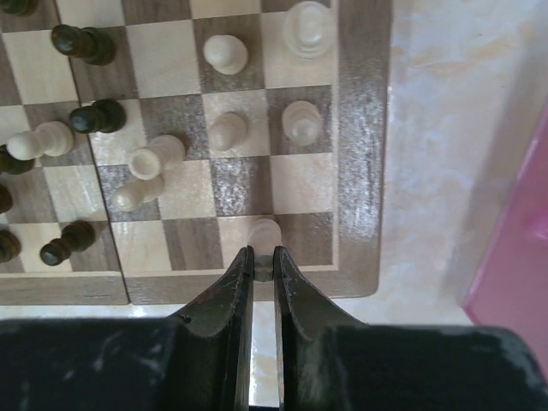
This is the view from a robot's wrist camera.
> The dark pawn near 88,43, length end to end? (Unit: cm)
about 2.6 centimeters
> Distance from the board near 164,250 to the dark pawn near 88,43? (Unit: cm)
about 10.4 centimeters
